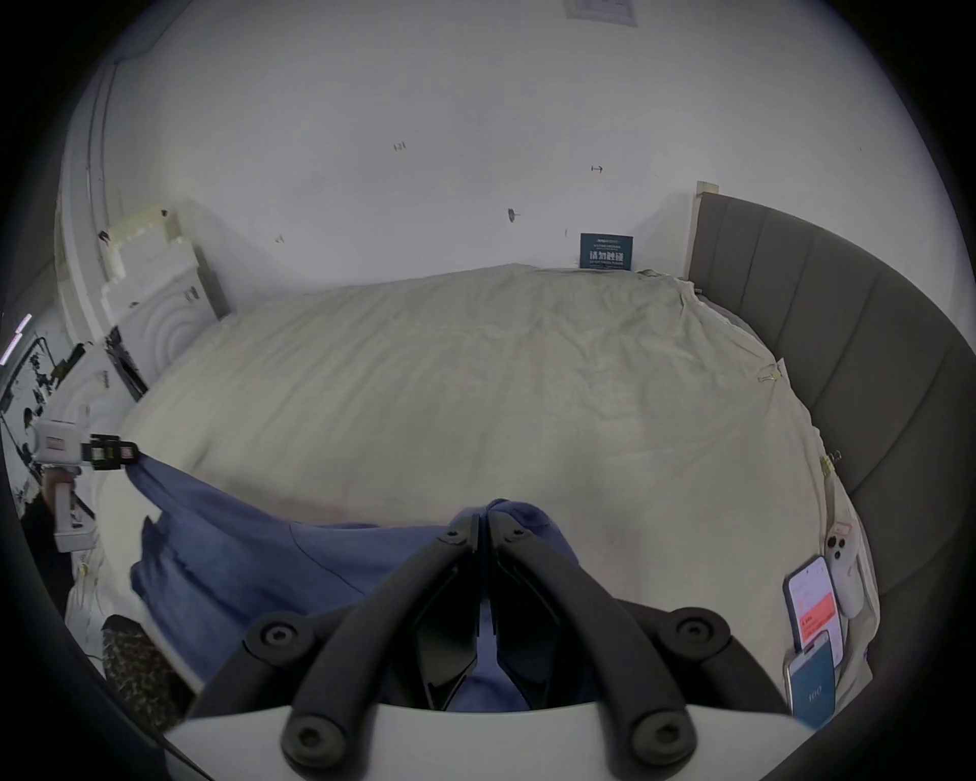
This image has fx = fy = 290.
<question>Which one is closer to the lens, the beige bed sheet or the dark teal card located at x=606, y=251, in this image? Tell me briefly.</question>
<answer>Going with the beige bed sheet.</answer>
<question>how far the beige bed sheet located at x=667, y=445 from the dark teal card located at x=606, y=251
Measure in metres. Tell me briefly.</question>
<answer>It comes to 0.766 m.</answer>
